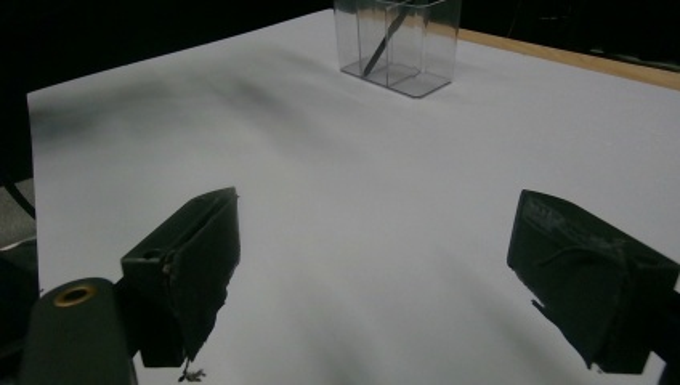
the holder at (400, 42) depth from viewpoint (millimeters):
330
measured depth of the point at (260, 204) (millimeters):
250
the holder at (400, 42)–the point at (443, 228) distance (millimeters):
200
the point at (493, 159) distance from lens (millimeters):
263
